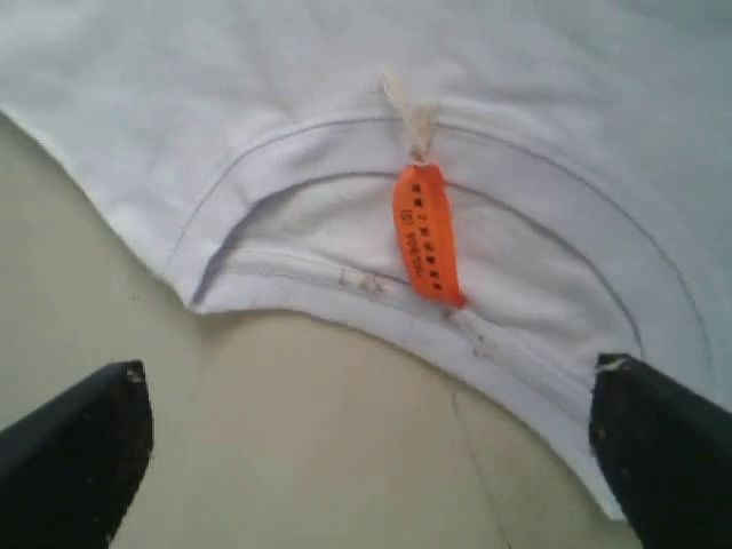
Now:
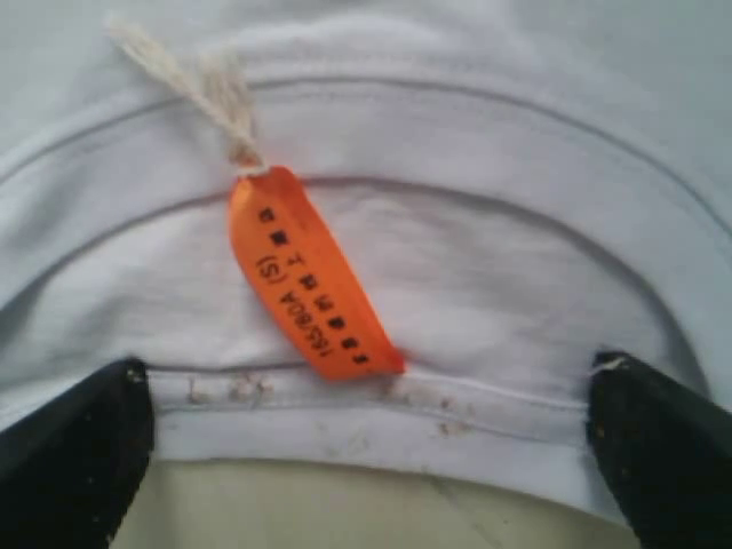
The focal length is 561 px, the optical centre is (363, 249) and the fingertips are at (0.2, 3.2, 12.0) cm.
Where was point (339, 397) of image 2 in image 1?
[421, 310]
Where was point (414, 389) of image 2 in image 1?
[464, 321]
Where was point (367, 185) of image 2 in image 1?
[482, 198]
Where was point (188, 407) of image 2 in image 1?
[337, 286]
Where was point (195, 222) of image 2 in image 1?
[383, 185]
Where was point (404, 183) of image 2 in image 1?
[503, 204]
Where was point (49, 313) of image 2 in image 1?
[296, 205]
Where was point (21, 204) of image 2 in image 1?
[304, 146]
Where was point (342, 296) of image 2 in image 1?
[440, 248]
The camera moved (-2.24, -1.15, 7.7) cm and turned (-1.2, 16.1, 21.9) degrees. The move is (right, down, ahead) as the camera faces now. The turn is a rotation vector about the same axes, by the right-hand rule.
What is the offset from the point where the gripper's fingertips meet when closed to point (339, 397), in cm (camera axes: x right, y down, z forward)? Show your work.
Same point in image 1: (421, 310)
Lens distortion: small
With the camera's turn undone = (421, 310) rotated by (1.2, -16.1, -21.9) degrees = (283, 303)
Shift in y = 303 - 397 = -94 px
Pixels from centre = 303 - 249 = 54 px
Depth = (focal length * move down - pixels from centre * move ahead) / shift = (561 * (-1.15) - 54 * 7.7) / (-94) = (-645.15 - 415.8) / (-94) = -1060.95 / (-94) = 11.3 cm
Right of the camera = (x - centre x) * depth / focal length = (339 - 363) * 11.3 / 561 = -0.5 cm
Down from the camera = (y - centre y) * depth / focal length = (397 - 249) * 11.3 / 561 = 3.0 cm
From the fingertips = (right, down, depth) - fingertips = (-0.5, 3.0, 11.3) - (0.2, 3.2, 12.0) = (-0.7, -0.2, -0.7) cm
Would closing now pinch that exact spot? yes
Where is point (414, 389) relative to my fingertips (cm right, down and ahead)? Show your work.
Same point in image 1: (464, 321)
Lens distortion: small
With the camera's turn undone = (464, 321) rotated by (1.2, -16.1, -21.9) degrees = (326, 296)
Shift in y = 296 - 389 = -93 px
Pixels from centre = 296 - 249 = 47 px
Depth = (focal length * move down - pixels from centre * move ahead) / shift = (561 * (-1.15) - 47 * 7.7) / (-93) = (-645.15 - 361.9) / (-93) = -1007.05 / (-93) = 10.8 cm
Right of the camera = (x - centre x) * depth / focal length = (414 - 363) * 10.8 / 561 = 1.0 cm
Down from the camera = (y - centre y) * depth / focal length = (389 - 249) * 10.8 / 561 = 2.7 cm
From the fingertips = (right, down, depth) - fingertips = (1.0, 2.7, 10.8) - (0.2, 3.2, 12.0) = (0.8, -0.5, -1.2) cm
Would closing now pinch that exact spot? yes
